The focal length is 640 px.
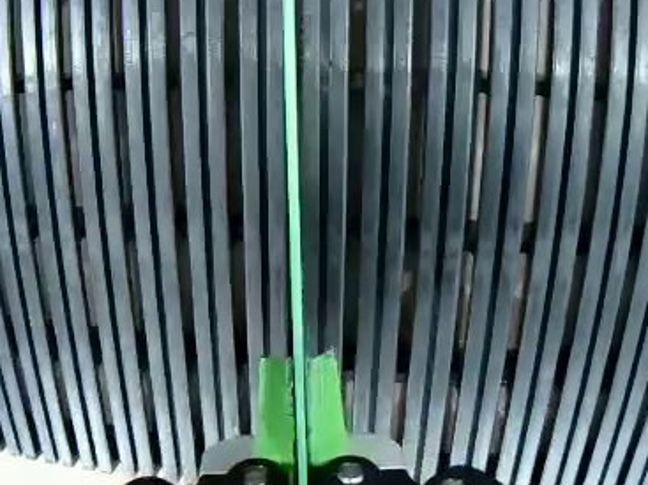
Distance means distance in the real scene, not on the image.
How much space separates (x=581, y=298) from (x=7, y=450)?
206mm

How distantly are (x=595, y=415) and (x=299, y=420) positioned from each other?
0.383 ft

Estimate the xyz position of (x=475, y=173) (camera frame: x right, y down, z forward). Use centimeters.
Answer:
(4.1, -1.8, 16.9)

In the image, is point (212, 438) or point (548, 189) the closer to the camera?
point (548, 189)

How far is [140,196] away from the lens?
173mm

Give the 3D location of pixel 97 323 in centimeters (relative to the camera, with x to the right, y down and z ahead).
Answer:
(-7.0, 2.5, 18.8)

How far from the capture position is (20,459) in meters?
0.237

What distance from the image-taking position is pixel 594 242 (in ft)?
0.551

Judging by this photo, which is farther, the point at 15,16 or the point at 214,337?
the point at 214,337

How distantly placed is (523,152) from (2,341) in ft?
0.566

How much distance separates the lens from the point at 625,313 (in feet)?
0.581

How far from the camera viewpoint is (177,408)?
7.75 inches

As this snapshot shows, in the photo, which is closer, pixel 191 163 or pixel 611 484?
pixel 191 163

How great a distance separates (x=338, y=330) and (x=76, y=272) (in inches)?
3.15

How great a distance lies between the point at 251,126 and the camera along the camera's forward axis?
6.47 inches

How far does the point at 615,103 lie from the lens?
0.507 ft

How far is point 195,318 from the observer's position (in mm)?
185

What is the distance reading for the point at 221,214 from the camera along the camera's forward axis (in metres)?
0.173

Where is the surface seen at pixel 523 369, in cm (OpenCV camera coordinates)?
(6.0, 3.8, 18.3)

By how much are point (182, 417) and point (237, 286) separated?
50 mm

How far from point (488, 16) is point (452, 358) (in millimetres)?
99
